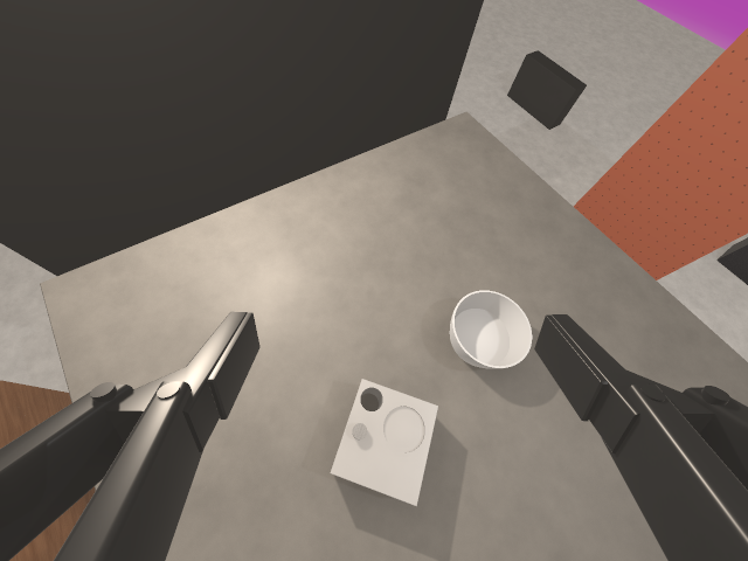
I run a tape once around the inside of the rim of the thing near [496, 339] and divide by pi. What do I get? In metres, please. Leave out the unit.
0.107
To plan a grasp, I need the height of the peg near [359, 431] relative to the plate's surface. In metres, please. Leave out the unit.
0.010
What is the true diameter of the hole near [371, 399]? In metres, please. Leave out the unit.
0.028
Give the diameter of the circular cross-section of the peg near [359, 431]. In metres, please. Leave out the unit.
0.017
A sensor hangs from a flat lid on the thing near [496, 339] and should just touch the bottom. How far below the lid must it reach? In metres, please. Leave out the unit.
0.042
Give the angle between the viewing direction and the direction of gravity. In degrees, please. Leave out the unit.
27
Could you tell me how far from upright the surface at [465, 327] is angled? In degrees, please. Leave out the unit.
90
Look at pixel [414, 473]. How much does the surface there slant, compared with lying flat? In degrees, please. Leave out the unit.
0
